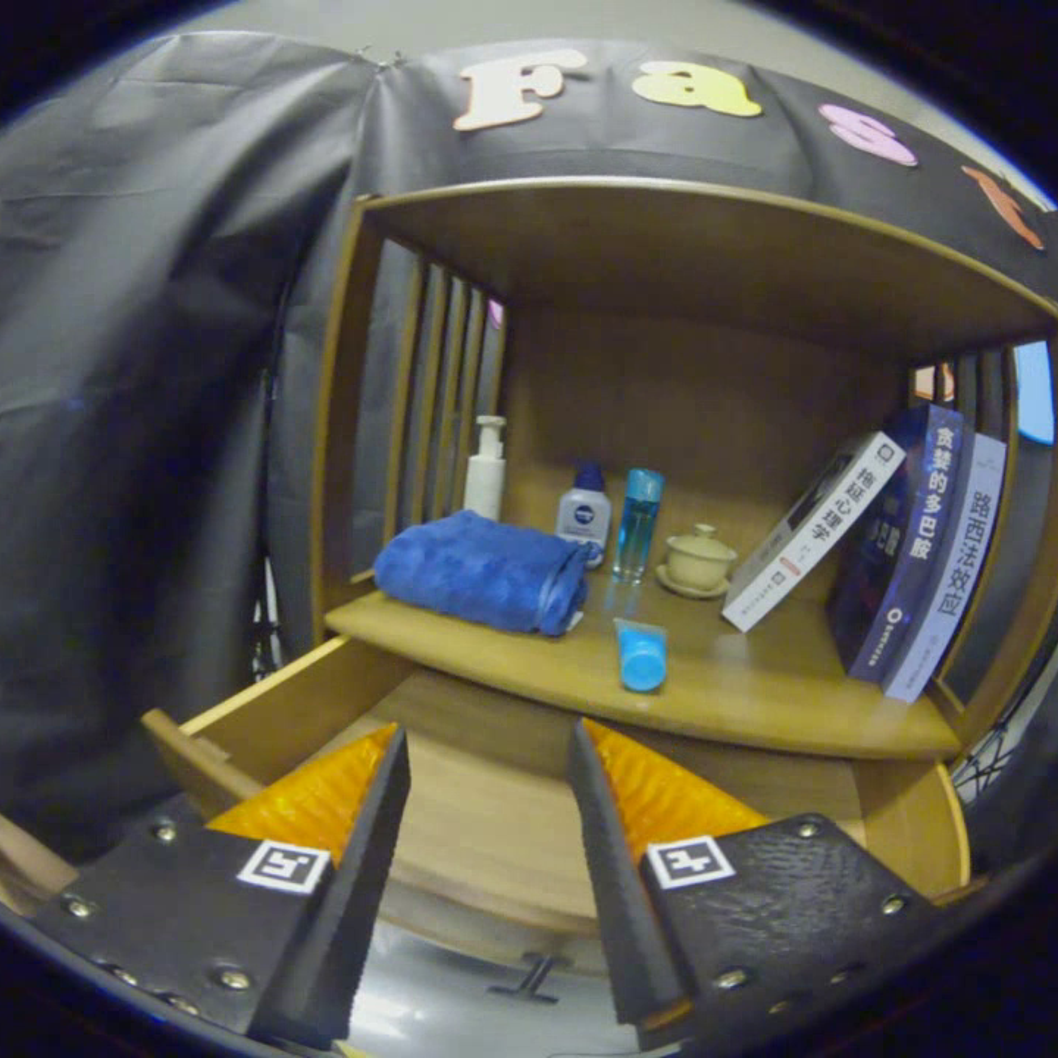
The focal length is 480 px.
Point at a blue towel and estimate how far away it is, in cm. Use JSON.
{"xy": [487, 570], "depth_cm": 38.8}
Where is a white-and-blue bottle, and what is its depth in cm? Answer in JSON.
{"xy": [584, 512], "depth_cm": 57.1}
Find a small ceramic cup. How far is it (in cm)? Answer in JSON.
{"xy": [701, 560], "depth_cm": 48.7}
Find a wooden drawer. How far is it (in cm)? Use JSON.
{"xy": [500, 854], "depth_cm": 29.8}
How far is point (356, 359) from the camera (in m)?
0.339
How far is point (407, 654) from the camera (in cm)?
35.3
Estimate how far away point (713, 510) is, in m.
0.576
